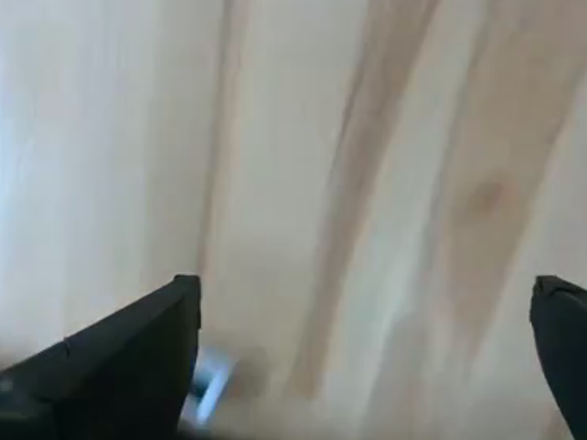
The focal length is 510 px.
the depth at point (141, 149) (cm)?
24.2 cm.
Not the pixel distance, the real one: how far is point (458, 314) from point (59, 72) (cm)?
21.5 cm.
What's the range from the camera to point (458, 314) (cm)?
23.8 cm.
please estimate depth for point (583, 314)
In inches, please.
3.3 in.
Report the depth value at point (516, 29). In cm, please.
18.6 cm.
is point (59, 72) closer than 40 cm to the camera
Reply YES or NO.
YES.
